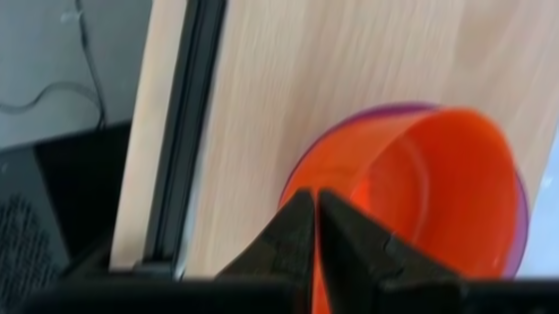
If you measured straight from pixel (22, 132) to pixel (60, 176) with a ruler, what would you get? 26.0 inches
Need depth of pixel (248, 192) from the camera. 8.0 inches
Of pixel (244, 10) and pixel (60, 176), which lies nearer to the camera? pixel (244, 10)
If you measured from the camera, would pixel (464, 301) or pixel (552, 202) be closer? pixel (464, 301)
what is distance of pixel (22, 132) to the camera 41.5 inches
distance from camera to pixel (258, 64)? 7.4 inches
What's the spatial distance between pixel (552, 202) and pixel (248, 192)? 8.8 inches
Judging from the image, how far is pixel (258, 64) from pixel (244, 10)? 1.1 inches
